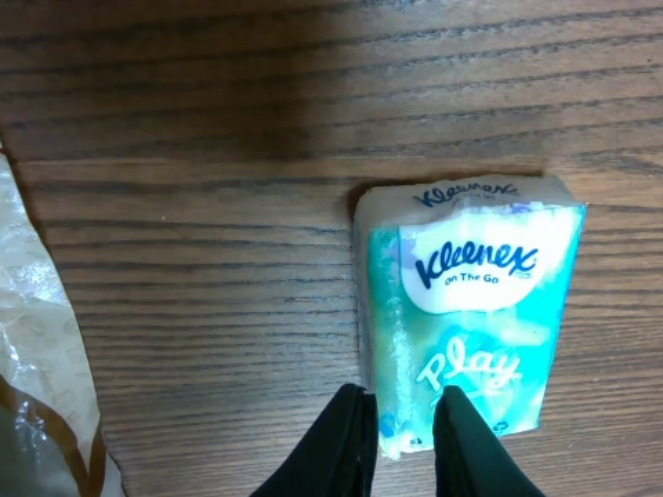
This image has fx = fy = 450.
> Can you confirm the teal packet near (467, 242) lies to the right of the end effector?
yes
